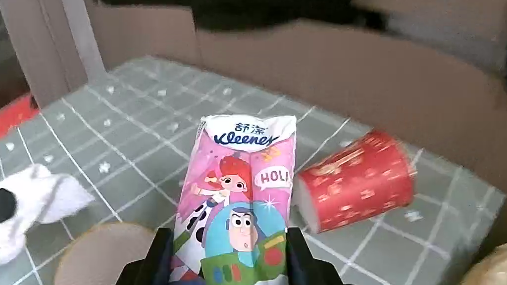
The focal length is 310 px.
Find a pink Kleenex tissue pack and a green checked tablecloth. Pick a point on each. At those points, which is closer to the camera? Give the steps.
Pink Kleenex tissue pack: at (237, 231), depth ≈ 11.2 cm
Green checked tablecloth: at (130, 127), depth ≈ 38.4 cm
Depths: 11.2 < 38.4
Answer: pink Kleenex tissue pack
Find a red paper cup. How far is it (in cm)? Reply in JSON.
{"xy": [358, 189], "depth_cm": 20.3}
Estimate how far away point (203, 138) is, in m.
0.152
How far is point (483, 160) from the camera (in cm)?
23.5
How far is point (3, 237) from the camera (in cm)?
14.5
